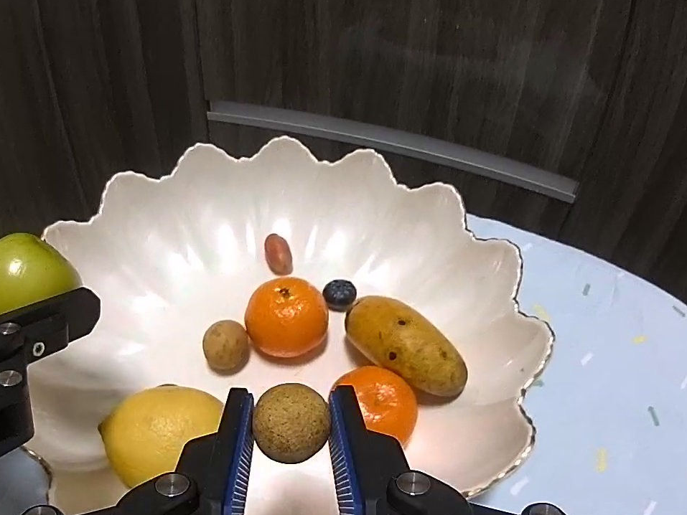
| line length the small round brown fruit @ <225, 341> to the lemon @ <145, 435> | 78 mm |
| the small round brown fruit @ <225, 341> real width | 26 mm |
